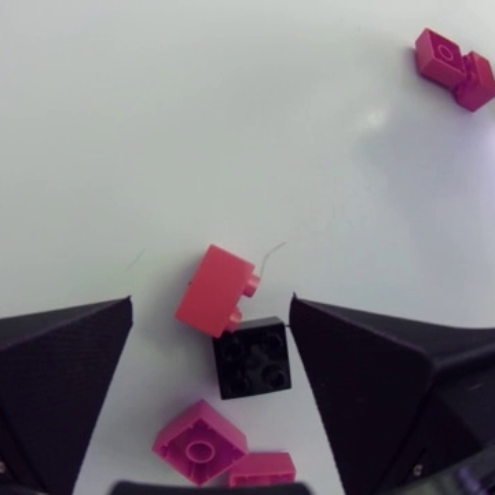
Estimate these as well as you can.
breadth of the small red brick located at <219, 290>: 0.8 inches
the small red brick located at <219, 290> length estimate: 1.3 inches
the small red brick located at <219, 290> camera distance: 4.5 inches
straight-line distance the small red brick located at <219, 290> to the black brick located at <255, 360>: 1.4 inches
